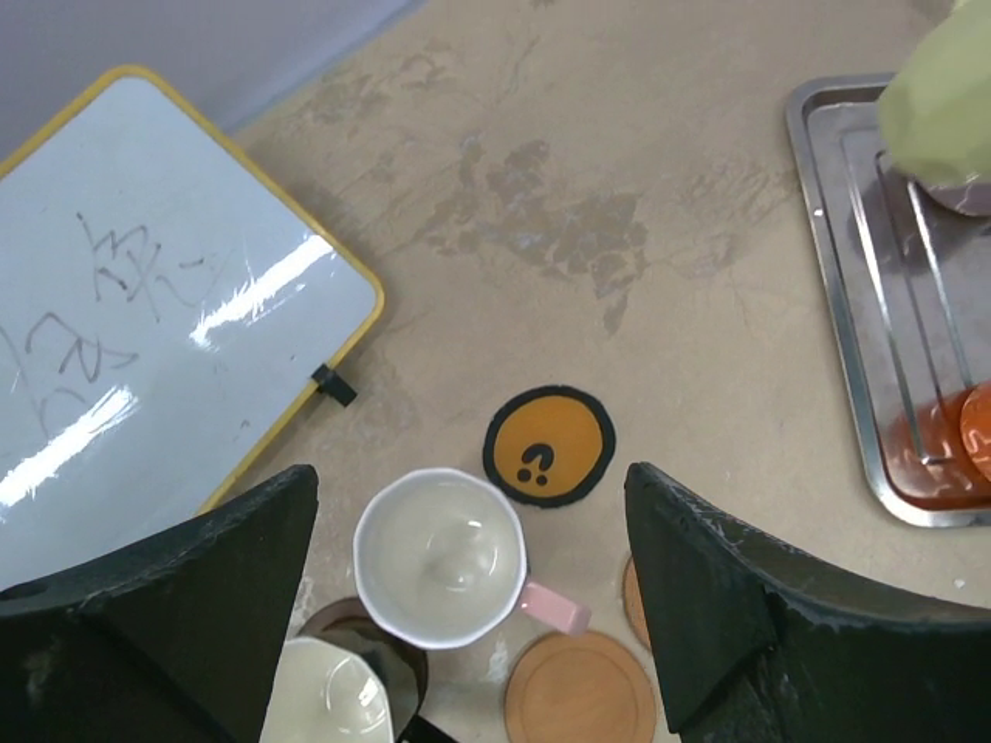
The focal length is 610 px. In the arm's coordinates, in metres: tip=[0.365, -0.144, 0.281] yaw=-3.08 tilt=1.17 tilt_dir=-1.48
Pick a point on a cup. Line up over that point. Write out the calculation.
Cup: at (442, 576)
Spot straight below the gripper: (507, 535)
Error right in the picture ≈ -0.046 m
Error up in the picture ≈ -0.018 m
Picture right, in the arm's axes = (cos(yaw), sin(yaw)) = (cos(-3.08), sin(-3.08)) = (-0.998, -0.062)
Picture up, in the arm's axes = (-sin(yaw), cos(yaw)) = (0.062, -0.998)
Move = error right × picture right + error up × picture up = -0.046 × (-0.998, -0.062) + (-0.018) × (0.062, -0.998) = (0.045, 0.021) m
New position = tip + move = (0.365, -0.144) + (0.045, 0.021) = (0.410, -0.123) m
Distance to move = √(0.045² + 0.021²) = 0.050 m
Lined up to begin with (within 0.02 m)? 0.050 ≥ 0.02, so no
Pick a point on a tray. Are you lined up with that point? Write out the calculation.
Tray: at (903, 262)
Spot straight below the gripper: (507, 535)
Error right in the picture ≈ 0.286 m
Error up in the picture ≈ 0.199 m
Picture right, in the arm's axes = (cos(yaw), sin(yaw)) = (cos(-3.08), sin(-3.08)) = (-0.998, -0.062)
Picture up, in the arm's axes = (-sin(yaw), cos(yaw)) = (0.062, -0.998)
Move = error right × picture right + error up × picture up = 0.286 × (-0.998, -0.062) + 0.199 × (0.062, -0.998) = (-0.273, -0.216) m
New position = tip + move = (0.365, -0.144) + (-0.273, -0.216) = (0.092, -0.360) m
Distance to move = √((-0.273)² + (-0.216)²) = 0.348 m
Lined up (within 0.02 m)? 0.348 ≥ 0.02, so no
